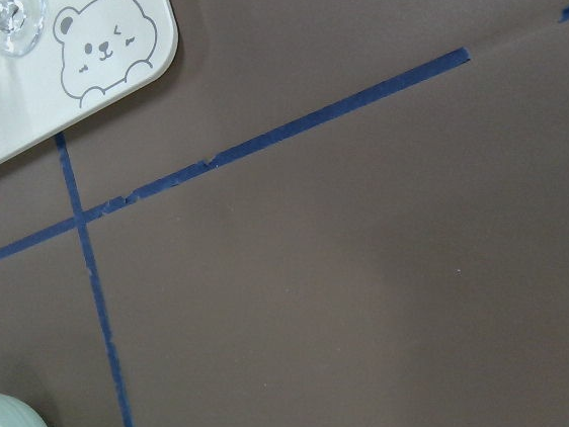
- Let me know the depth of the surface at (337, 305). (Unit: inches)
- 12.3 in.
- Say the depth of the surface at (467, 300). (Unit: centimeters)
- Looks like 28.2 cm.
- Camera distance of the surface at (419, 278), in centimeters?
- Maybe 29.3 cm.
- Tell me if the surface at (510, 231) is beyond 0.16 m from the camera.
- yes
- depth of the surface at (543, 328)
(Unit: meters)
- 0.266 m, roughly.
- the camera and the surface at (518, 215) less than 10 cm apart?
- no
